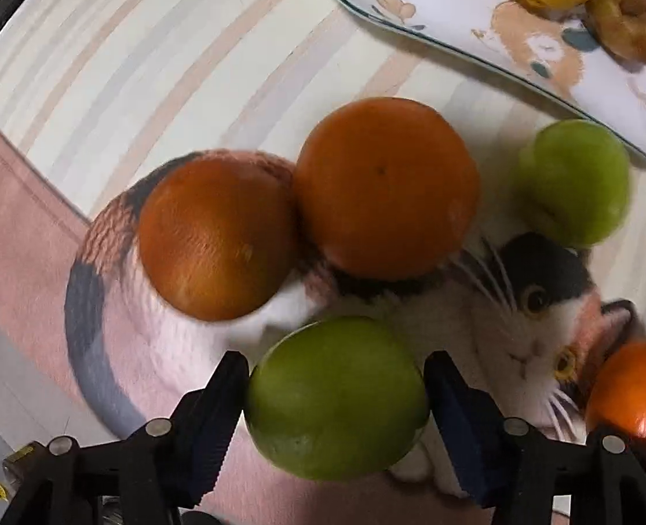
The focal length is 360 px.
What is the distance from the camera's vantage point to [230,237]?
0.305 ft

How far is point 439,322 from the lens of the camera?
144 mm

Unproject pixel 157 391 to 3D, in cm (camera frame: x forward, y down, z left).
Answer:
(14.2, 5.8, 7.6)

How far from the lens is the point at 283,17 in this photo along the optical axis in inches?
5.81

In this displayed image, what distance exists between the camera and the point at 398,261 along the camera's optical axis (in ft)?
0.347

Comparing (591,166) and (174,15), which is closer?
(591,166)

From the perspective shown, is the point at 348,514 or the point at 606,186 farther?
the point at 348,514

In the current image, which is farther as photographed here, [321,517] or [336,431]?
[321,517]

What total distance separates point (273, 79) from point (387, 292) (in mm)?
108

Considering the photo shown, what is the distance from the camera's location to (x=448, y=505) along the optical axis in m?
0.141

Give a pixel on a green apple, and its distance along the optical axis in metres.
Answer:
[336,397], 0.088 metres

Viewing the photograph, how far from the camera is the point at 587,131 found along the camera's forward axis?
0.103 m

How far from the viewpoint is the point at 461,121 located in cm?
14.7

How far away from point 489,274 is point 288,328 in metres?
0.090

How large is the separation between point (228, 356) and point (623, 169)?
0.163 m

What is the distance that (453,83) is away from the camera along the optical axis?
148 mm

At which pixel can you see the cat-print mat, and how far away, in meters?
(147,334), 0.142 meters

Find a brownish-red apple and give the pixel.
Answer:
[632, 15]

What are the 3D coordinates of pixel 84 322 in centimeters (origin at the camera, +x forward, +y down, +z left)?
(14.2, 2.9, 11.5)

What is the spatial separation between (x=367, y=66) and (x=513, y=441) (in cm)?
15.7
